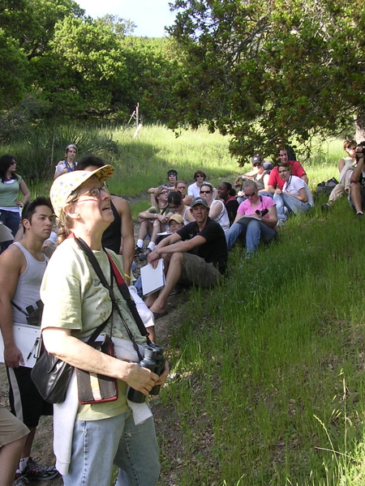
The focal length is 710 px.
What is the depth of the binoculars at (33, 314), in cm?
397.0
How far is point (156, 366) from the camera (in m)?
2.24
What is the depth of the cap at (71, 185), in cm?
255.0
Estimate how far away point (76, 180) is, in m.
2.48
